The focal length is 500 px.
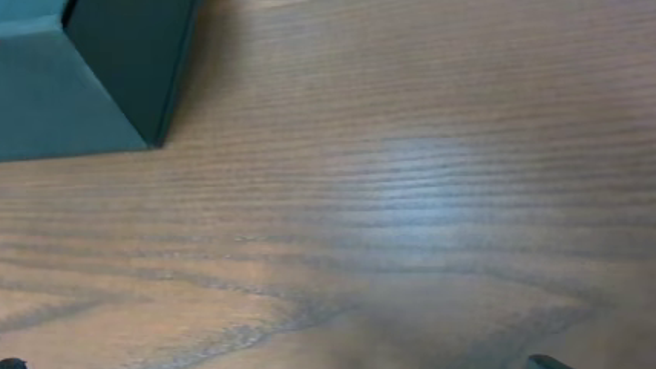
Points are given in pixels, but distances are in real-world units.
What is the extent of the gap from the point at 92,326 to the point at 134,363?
0.029 m

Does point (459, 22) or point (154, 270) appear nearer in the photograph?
point (154, 270)

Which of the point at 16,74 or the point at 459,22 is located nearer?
the point at 16,74

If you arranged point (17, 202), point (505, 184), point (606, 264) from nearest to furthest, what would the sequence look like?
point (606, 264) → point (505, 184) → point (17, 202)

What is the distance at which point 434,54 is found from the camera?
0.251 m

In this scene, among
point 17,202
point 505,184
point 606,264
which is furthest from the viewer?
point 17,202

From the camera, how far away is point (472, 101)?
233 mm

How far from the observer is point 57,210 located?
0.241 metres

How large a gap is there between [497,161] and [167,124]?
160mm

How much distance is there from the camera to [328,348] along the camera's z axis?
0.185 meters

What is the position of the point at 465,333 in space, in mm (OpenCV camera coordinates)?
(48, 53, 181)

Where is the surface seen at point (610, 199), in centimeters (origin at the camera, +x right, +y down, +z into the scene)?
(10.4, 0.6, 19.8)

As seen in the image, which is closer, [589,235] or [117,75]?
[589,235]

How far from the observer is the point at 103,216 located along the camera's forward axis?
23.4cm

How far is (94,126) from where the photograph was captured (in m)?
0.234

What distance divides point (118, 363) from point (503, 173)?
0.578 ft

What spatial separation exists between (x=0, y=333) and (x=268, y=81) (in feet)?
0.587

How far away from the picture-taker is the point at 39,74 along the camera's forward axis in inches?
8.06

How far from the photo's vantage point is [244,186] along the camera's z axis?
23.0cm

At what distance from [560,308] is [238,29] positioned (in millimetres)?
215

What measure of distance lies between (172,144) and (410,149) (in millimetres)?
118

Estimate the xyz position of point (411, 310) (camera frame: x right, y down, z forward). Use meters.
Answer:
(0.030, 0.047, 0.188)

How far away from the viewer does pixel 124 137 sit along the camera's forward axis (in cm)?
24.0
